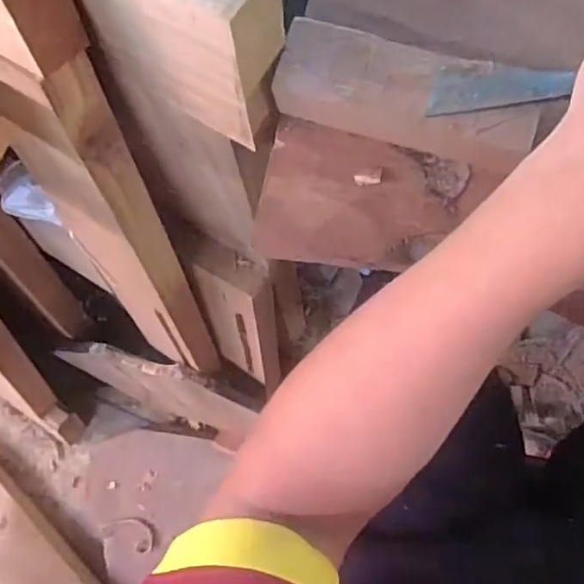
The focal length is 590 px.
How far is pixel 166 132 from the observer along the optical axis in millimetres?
404

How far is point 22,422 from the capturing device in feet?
3.51

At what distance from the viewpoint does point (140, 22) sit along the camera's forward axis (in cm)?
28.8

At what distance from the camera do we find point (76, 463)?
1039 mm

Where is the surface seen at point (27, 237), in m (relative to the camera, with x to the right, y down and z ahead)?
(-0.289, -0.062, 0.672)

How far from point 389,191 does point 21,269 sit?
0.55m

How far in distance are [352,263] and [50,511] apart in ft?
3.03

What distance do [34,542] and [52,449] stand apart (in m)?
0.15

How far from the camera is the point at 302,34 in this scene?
29.7 centimetres

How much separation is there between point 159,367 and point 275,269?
0.31 metres

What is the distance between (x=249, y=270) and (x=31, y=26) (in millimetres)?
316

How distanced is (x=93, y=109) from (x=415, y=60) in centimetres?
19.3

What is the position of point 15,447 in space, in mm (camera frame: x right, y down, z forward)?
(-467, 262, 1048)

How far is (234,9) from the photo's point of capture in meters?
0.24

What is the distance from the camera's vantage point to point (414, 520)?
436 mm

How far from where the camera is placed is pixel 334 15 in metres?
0.33

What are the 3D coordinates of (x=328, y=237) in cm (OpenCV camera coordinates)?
(2.0, -2.9, 31.1)

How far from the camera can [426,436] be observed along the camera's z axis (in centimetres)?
25.8
